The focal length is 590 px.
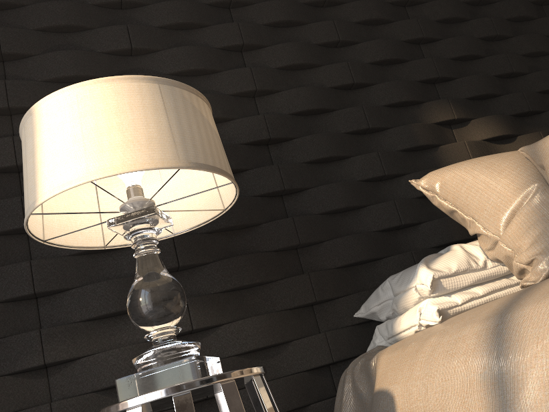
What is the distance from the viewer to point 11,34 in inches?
78.8

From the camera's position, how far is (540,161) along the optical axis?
1.41m

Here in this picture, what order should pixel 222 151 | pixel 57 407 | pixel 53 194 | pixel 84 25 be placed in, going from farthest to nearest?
pixel 84 25
pixel 57 407
pixel 222 151
pixel 53 194

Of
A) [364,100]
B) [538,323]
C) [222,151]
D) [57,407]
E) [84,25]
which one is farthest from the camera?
[364,100]

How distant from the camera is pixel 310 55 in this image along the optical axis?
2.28 meters

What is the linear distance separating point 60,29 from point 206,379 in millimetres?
1465

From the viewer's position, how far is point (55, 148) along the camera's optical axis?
1.22 m

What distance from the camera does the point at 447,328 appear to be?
4.26ft

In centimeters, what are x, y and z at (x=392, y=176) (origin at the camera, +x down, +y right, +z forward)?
(-11, 45, 219)

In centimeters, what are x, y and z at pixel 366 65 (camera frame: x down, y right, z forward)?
(-56, 37, 234)

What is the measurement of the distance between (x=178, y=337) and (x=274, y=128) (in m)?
0.79

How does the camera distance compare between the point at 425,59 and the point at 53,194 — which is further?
the point at 425,59

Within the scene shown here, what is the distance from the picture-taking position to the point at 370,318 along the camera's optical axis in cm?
187

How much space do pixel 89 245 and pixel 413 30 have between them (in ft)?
5.40

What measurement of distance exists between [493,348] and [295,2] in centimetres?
174

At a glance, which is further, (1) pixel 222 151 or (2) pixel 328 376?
(2) pixel 328 376

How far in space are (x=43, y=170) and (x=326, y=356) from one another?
103 centimetres

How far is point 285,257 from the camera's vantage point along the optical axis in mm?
1970

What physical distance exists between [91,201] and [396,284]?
2.86ft

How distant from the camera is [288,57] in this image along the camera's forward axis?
2243 millimetres

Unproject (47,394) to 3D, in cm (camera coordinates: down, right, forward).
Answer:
(51, -61, 167)

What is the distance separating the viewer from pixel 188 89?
134 centimetres

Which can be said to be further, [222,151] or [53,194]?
[222,151]
